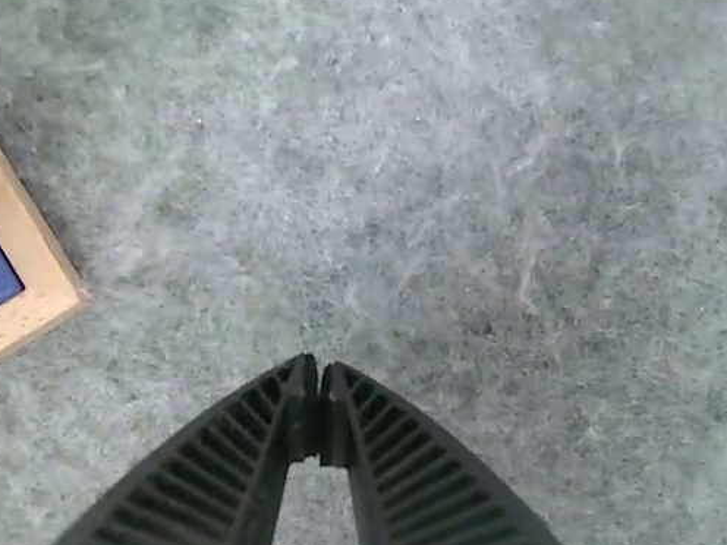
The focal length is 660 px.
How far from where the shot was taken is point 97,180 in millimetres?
171

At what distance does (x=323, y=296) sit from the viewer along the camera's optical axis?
0.561ft

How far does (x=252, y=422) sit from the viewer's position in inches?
4.45

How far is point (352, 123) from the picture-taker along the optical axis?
17.5cm

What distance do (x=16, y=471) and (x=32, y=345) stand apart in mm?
31

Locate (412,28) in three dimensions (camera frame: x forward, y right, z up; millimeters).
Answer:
(178, 13, 66)

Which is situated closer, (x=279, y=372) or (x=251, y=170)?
(x=279, y=372)

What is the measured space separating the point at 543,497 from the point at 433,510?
0.09m

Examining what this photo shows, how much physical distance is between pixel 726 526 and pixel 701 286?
63 millimetres

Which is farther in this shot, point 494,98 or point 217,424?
point 494,98

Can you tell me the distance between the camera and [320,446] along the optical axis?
0.13 m

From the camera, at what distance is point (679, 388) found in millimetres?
174

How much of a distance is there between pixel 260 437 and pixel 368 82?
0.10m

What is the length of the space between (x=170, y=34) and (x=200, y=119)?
0.02m

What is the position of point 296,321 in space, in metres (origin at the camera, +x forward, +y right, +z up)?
(0.170, -0.017, -0.013)

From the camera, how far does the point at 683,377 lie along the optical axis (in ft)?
0.57

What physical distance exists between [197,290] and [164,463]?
77 millimetres

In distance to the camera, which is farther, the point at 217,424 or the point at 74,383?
the point at 74,383

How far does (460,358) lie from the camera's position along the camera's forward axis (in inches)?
6.75

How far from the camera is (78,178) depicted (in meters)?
0.17

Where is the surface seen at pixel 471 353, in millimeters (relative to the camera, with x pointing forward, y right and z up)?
(172, 28, -21)
